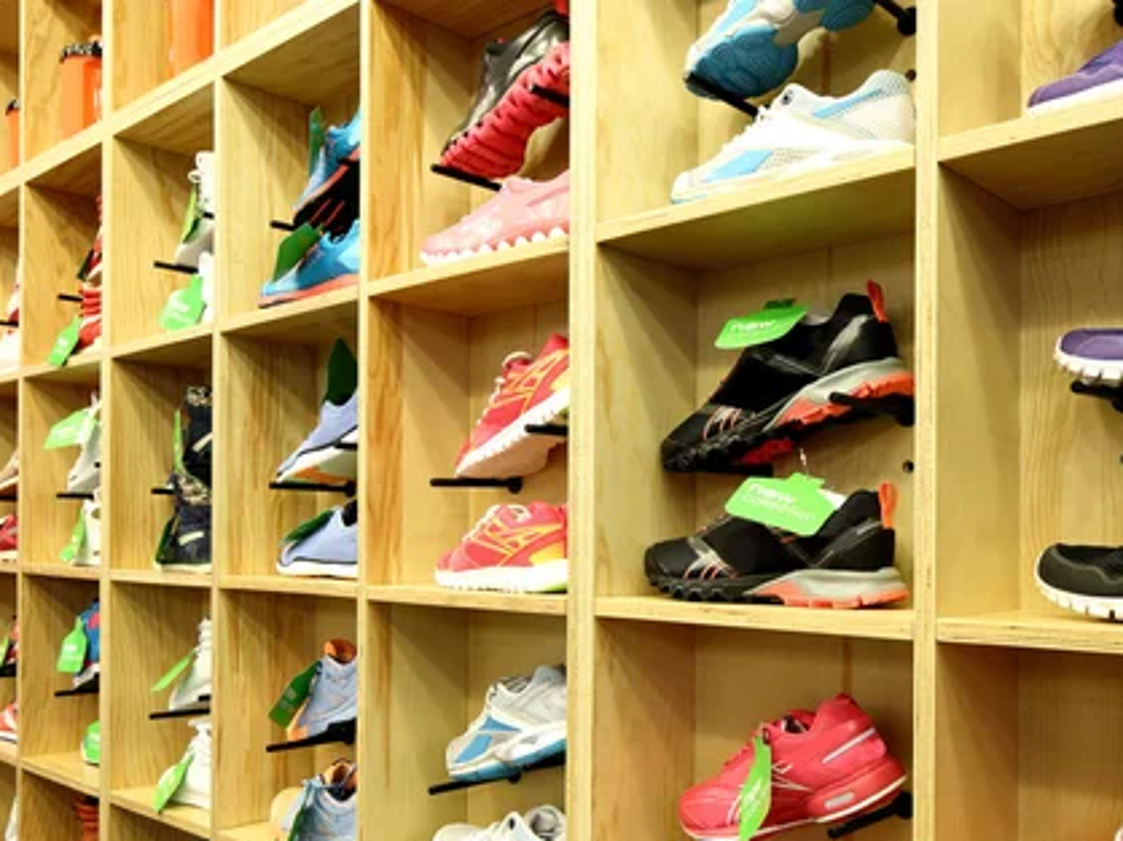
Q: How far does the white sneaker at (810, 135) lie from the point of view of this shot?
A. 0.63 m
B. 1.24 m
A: B
